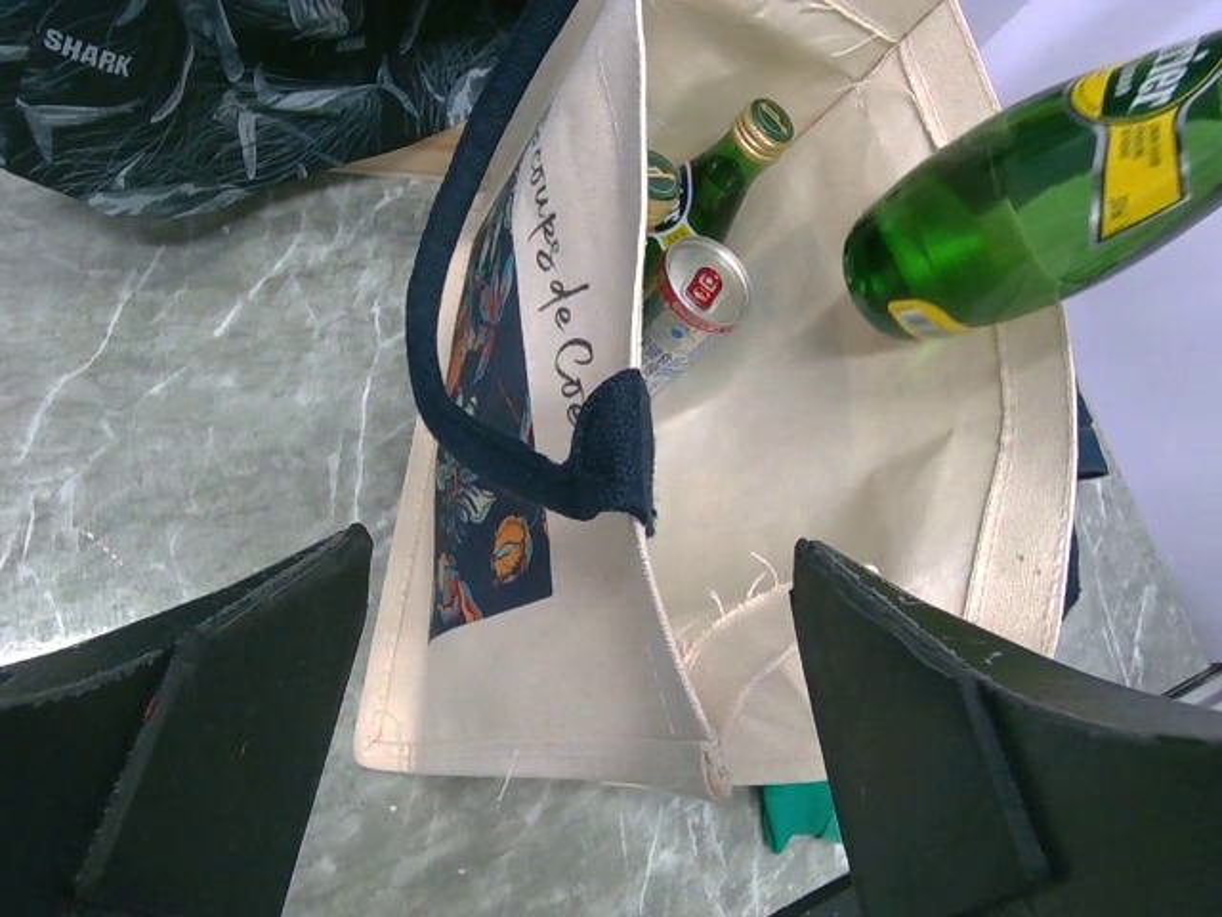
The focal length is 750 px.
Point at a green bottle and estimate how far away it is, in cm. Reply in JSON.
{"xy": [1100, 167], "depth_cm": 22.3}
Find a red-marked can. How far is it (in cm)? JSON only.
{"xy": [697, 295], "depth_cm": 36.5}
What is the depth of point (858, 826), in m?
0.11
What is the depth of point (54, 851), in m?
0.07
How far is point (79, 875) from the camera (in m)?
0.07
